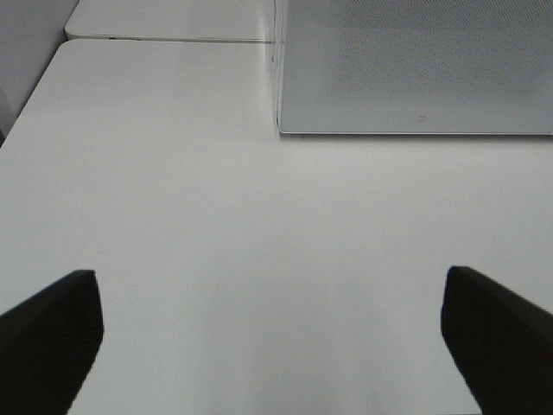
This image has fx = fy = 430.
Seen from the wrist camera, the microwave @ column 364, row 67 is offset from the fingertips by 95 mm to the right.
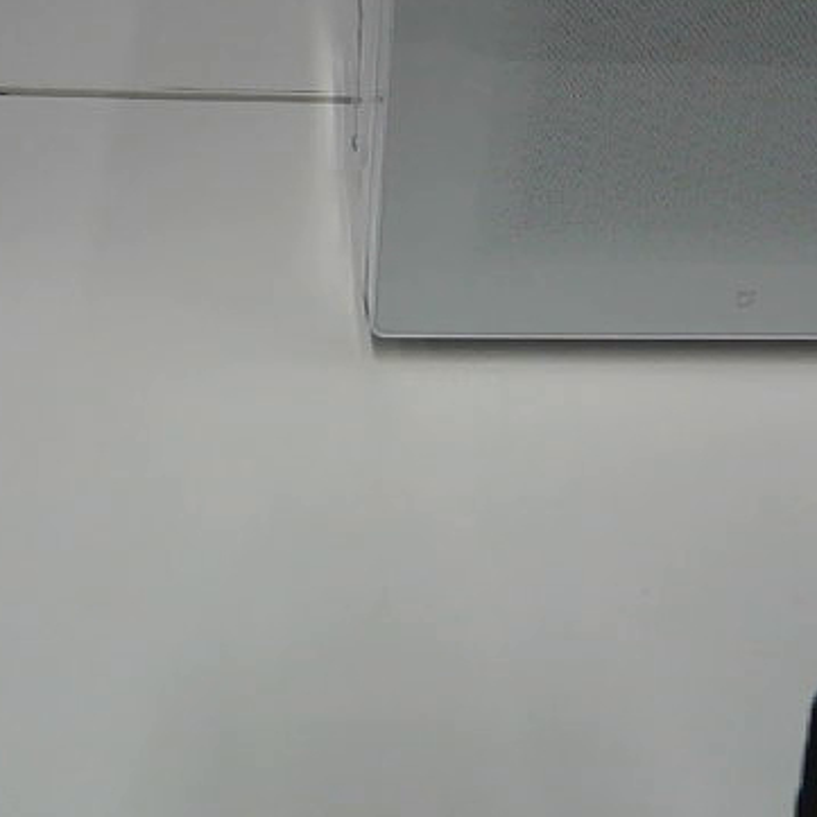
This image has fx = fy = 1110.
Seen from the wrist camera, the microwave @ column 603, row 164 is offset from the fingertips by 99 mm to the right.
